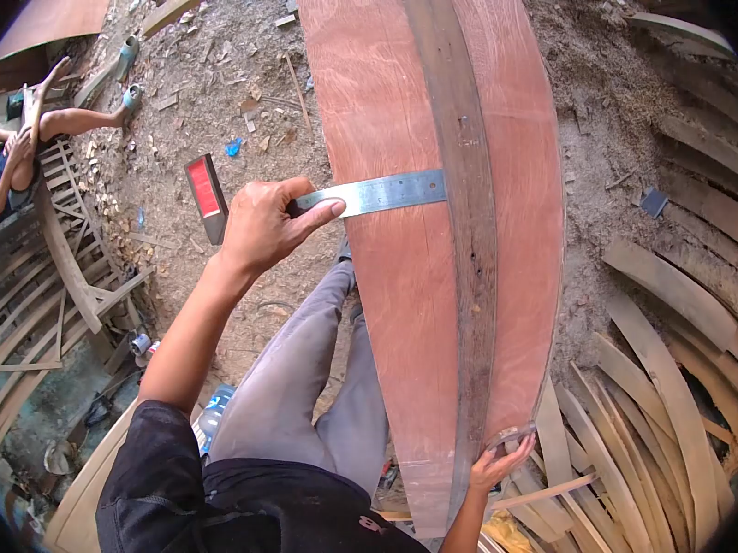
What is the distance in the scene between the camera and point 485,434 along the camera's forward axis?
44.7 cm

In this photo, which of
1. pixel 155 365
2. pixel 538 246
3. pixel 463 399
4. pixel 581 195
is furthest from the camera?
pixel 581 195

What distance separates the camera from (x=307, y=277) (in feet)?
3.852

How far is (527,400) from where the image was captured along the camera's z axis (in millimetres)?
404

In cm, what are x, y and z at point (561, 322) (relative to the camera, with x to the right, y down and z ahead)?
(97.6, 22.8, 117.8)

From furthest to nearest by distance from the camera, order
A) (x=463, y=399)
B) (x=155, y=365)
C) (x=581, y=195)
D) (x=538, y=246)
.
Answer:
(x=581, y=195)
(x=463, y=399)
(x=538, y=246)
(x=155, y=365)

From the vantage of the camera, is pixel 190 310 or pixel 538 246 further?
pixel 538 246

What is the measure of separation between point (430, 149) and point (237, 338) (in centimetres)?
149.3

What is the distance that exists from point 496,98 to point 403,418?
487 mm

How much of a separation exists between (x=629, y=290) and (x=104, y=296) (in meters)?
2.541

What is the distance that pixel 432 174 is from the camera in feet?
0.931

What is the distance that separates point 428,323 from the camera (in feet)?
1.181

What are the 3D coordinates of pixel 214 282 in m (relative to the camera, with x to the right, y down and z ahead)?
(-0.164, 0.006, 0.271)

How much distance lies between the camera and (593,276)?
1.082m

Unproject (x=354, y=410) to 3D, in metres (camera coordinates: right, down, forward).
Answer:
(-0.033, 0.314, 0.610)

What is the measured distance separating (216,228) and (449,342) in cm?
34.2

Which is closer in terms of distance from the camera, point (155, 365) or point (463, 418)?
point (155, 365)

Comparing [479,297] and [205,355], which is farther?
[479,297]

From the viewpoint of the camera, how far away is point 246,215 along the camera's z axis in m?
0.264

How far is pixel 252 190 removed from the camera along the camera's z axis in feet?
0.862

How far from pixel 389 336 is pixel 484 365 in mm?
144

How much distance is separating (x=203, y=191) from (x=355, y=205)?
0.195 m

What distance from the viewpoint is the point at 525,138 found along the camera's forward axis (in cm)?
25.6
